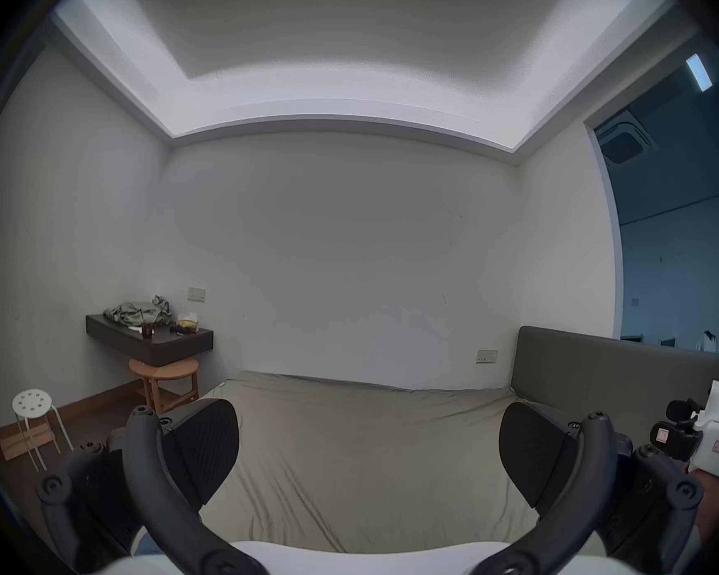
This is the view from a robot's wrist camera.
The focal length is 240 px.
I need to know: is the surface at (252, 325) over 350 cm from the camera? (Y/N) N
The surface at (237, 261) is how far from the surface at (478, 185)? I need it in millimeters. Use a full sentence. The actual distance between the surface at (478, 185) and the surface at (237, 261) is close to 1875 mm.
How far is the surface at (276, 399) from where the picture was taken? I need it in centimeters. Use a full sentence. The distance between the lens and the surface at (276, 399) is 112.4 cm.
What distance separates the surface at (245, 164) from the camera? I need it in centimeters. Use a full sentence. The estimated depth of the surface at (245, 164) from the camera is 155.6 cm.
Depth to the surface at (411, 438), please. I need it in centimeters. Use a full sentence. The surface at (411, 438) is at a depth of 87.7 cm.
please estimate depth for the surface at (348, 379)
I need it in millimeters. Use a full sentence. From where the picture was taken, the surface at (348, 379) is about 1490 mm away.
